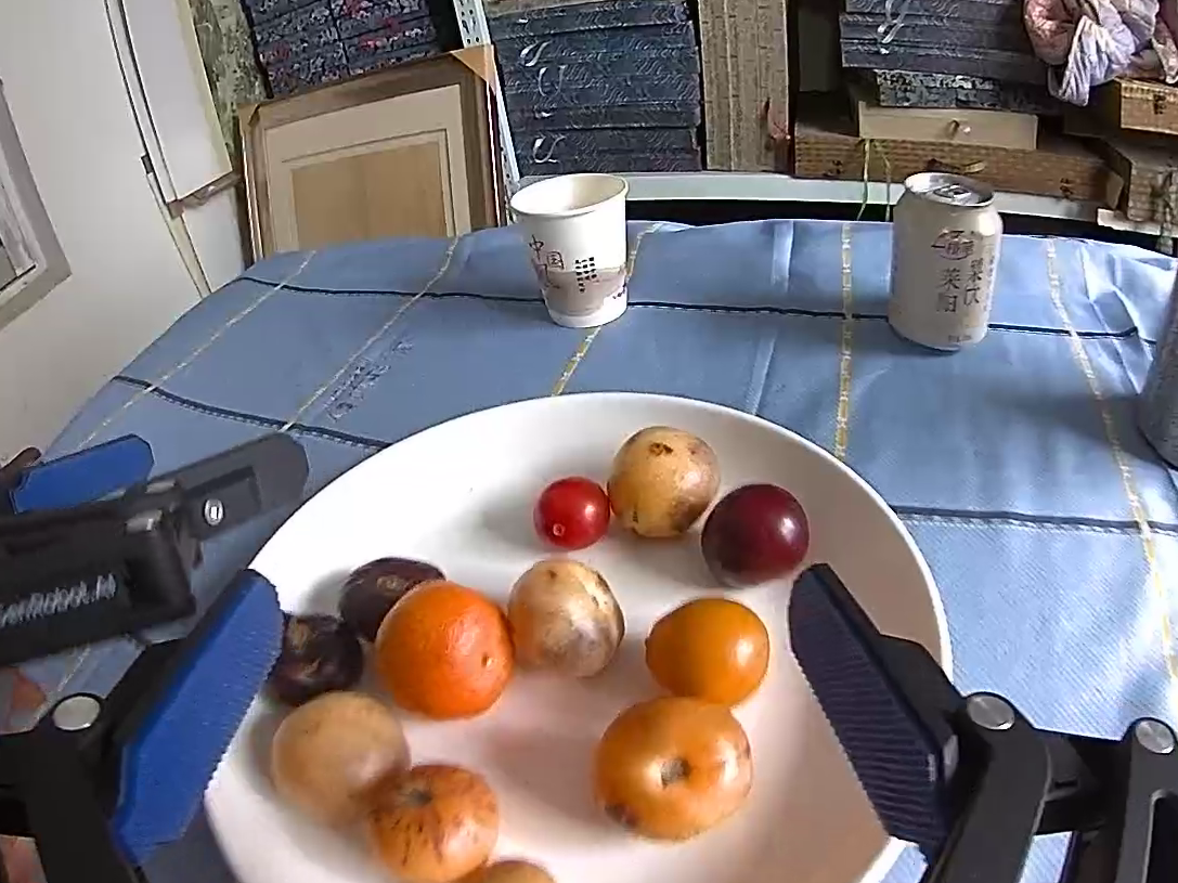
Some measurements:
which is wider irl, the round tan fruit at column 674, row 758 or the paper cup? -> paper cup
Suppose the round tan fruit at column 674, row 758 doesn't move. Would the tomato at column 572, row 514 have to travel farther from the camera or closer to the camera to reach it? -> closer
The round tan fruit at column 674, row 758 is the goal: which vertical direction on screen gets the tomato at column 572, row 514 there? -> down
